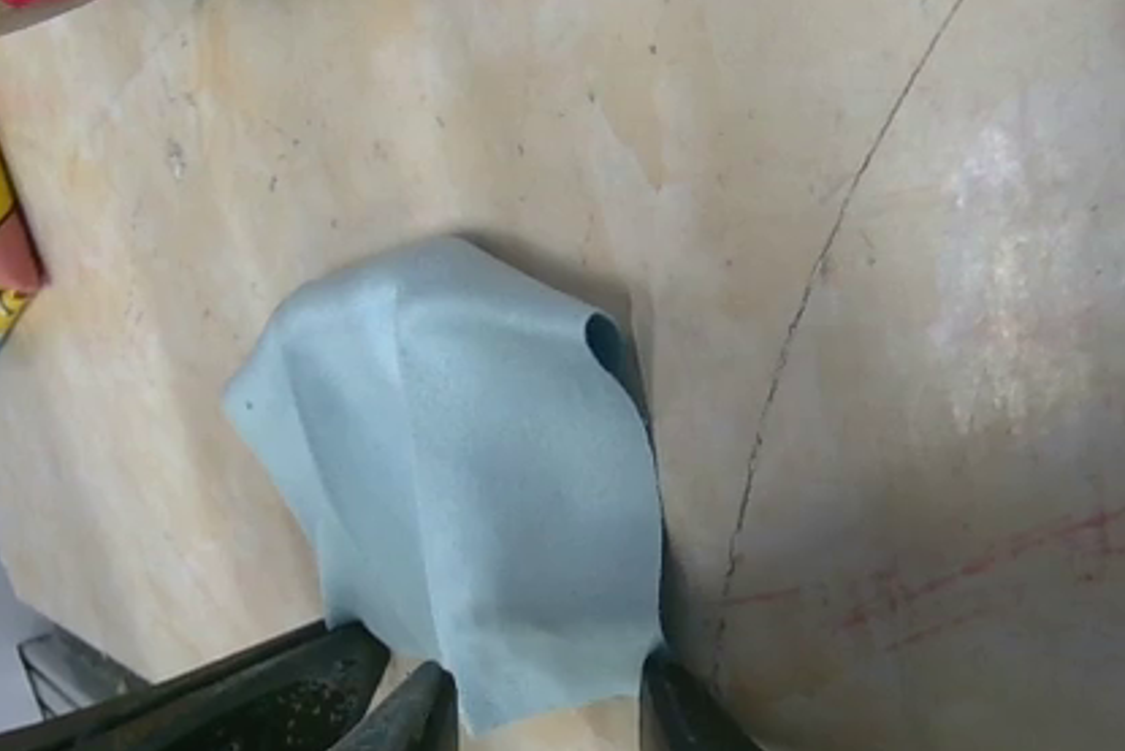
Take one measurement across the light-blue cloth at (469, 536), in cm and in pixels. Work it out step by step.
Real span ~ 7.1 cm
Opposite edges: (387, 256), (523, 716)
Span in the image = sqrt((523 - 387)**2 + (716 - 256)**2) = 480 px
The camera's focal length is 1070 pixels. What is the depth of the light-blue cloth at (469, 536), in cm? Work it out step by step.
Depth = focal length * real span / span in the image = 1070 * 7.1 / 480 = 15.8 cm
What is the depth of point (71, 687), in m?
0.61
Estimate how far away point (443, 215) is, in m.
0.16
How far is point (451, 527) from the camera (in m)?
0.15
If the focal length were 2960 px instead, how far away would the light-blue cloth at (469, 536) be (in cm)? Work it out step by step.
Depth = focal length * real span / span in the image = 2960 * 7.1 / 480 = 43.8 cm
